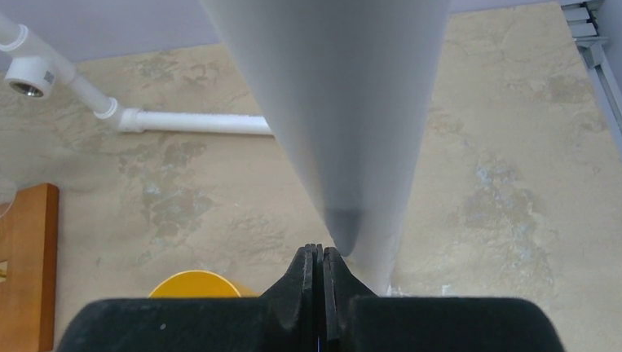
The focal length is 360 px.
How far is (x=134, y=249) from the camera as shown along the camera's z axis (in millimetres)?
443

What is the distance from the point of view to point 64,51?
22.66 inches

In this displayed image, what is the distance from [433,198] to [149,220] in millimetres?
352

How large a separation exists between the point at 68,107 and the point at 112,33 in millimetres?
132

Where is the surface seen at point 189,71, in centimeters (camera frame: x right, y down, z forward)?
(-18.3, -15.8, 54.1)

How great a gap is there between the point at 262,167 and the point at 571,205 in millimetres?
361

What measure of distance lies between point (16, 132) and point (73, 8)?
0.21 meters

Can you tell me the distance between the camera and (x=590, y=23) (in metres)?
0.48

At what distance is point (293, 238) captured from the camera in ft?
1.36

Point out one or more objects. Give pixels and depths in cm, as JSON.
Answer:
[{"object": "grey metal rail", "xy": [619, 105], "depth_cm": 42.8}]

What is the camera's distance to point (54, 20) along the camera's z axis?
0.52 meters

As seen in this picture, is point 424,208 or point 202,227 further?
point 202,227

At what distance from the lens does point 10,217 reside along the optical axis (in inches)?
18.33

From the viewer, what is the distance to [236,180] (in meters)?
0.46

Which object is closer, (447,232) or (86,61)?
(447,232)

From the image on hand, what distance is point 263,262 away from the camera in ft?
1.34

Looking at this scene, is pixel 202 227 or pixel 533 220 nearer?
pixel 533 220

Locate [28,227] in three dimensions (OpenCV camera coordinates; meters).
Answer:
(-0.357, 0.066, 0.456)
